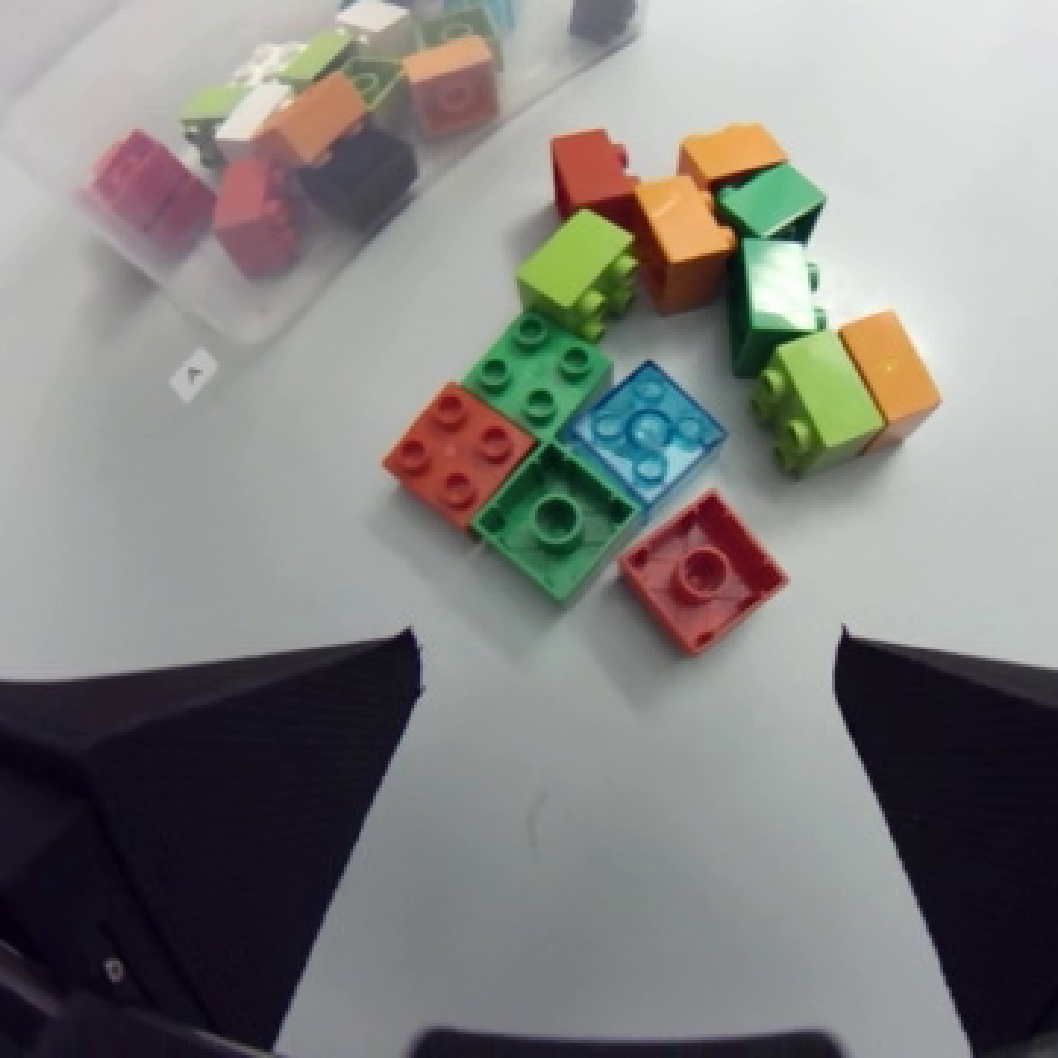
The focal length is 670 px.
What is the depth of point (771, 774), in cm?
17.1
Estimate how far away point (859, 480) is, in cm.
19.7
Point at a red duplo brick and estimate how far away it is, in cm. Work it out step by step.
Position in the image: (700, 574)
Endpoints: (662, 527), (739, 620)
Size in the image = sqrt((739 - 662)**2 + (620 - 527)**2) = 121 px
True size ~ 3.3 cm
Depth = focal length * true size / size in the image = 670 * 3.3 / 121 = 18.3 cm
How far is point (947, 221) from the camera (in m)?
0.230
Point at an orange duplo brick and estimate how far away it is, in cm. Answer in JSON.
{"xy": [733, 151], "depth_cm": 19.6}
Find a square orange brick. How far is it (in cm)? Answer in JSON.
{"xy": [454, 69], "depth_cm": 18.3}
